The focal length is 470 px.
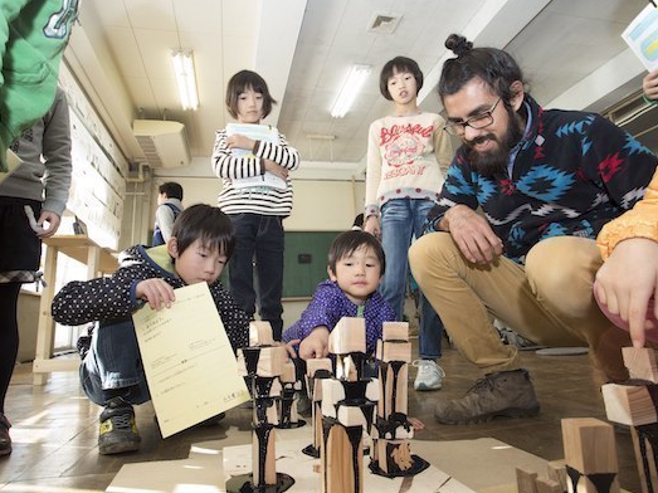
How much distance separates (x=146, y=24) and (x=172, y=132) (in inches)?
58.2

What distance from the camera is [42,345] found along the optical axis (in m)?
2.42

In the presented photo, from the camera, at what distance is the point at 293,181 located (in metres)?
6.66

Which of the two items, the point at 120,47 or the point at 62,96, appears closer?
the point at 62,96

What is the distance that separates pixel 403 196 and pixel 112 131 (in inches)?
167

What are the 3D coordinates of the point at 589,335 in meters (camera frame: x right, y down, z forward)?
(0.59, 0.20, 1.06)

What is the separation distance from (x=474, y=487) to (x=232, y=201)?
137cm

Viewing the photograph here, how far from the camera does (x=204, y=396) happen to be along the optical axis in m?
1.02

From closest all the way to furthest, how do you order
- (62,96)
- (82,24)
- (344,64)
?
(62,96) < (82,24) < (344,64)

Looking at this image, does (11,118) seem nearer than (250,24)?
Yes

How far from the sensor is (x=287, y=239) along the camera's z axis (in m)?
6.60

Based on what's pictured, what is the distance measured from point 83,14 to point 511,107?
3.59 meters

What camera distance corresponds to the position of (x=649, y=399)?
443 mm

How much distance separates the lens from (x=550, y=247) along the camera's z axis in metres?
1.00

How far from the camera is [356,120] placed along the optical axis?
554 cm

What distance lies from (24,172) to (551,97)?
511 cm

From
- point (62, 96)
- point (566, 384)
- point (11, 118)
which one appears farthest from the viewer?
point (566, 384)

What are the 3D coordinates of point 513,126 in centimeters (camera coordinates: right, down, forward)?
(46, -30, 116)

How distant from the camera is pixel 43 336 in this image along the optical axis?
7.98 feet

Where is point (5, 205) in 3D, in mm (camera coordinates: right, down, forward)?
(-804, -102, 1197)

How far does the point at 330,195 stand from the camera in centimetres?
683

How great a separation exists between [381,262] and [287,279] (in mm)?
5026

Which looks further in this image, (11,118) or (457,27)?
(457,27)
